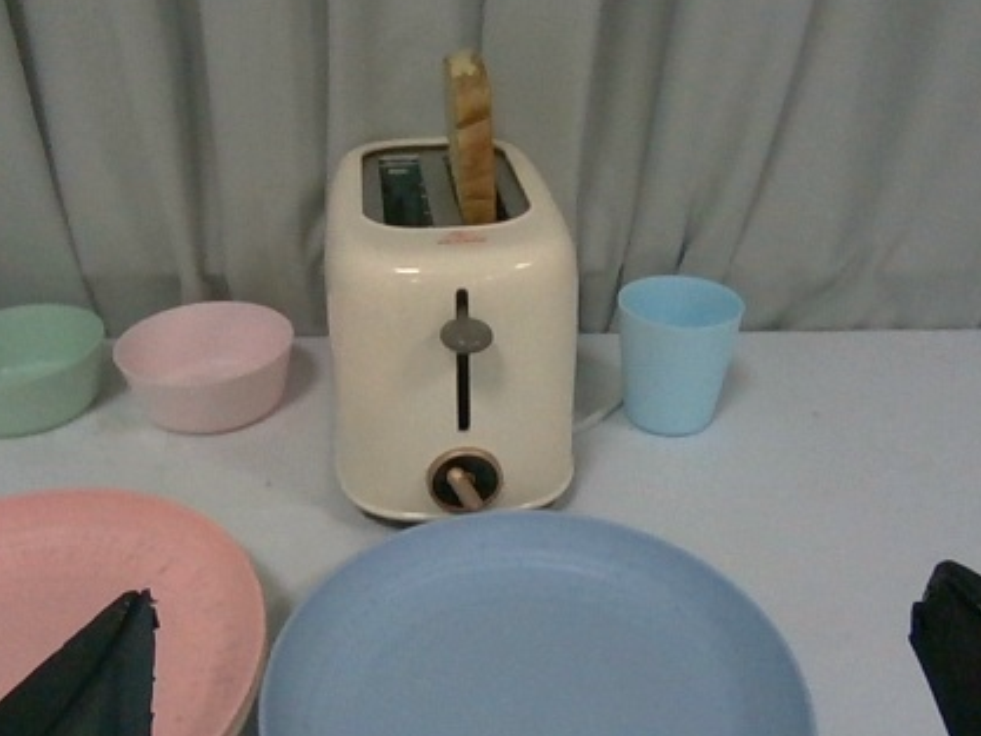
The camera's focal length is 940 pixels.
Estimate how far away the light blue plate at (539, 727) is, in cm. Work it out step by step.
Actual size ≈ 21.8 cm
Edges: (259, 726), (812, 726)
Size in pixels = 812 - 259 = 553 px
Depth = focal length × actual size / size in pixels = 940 × 21.8 / 553 = 37.1 cm
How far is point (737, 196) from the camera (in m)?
0.633
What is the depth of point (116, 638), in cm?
8.9
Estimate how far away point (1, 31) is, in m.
0.588
